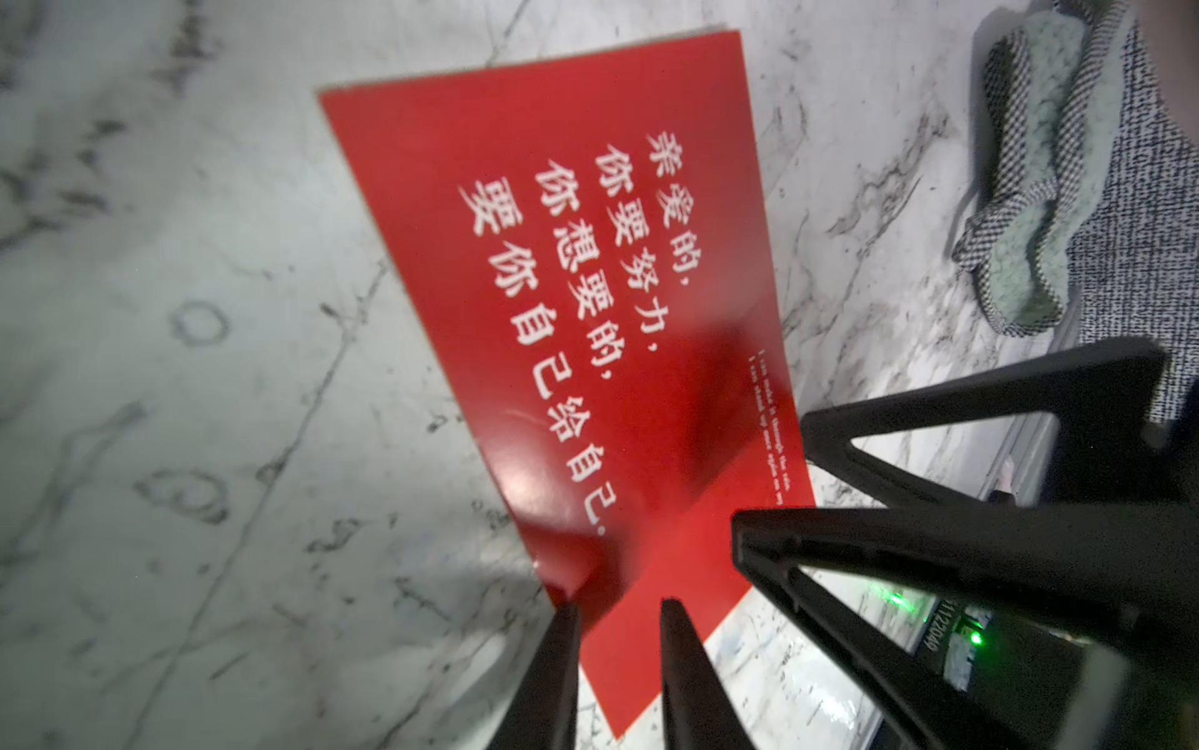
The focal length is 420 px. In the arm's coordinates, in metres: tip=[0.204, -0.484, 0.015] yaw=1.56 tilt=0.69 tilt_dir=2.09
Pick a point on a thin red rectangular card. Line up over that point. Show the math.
Thin red rectangular card: at (584, 292)
Where the gripper would land: (612, 618)
Offset right in the image ≈ -0.007 m
Offset up in the image ≈ 0.068 m
Image right, in the arm's axes = (cos(yaw), sin(yaw)) = (cos(1.56), sin(1.56)) = (0.011, 1.000)
Image up, in the arm's axes = (-sin(yaw), cos(yaw)) = (-1.000, 0.011)
Move = offset right · image right + offset up · image up = -0.007 · (0.011, 1.000) + 0.068 · (-1.000, 0.011) = (-0.068, -0.006) m
Goal = tip + move = (0.204, -0.484) + (-0.068, -0.006) = (0.136, -0.490) m
Length of the move = √((-0.068)² + (-0.006)²) = 0.068 m
Lined up before the move (within 0.02 m)? 0.068 ≥ 0.02, so no
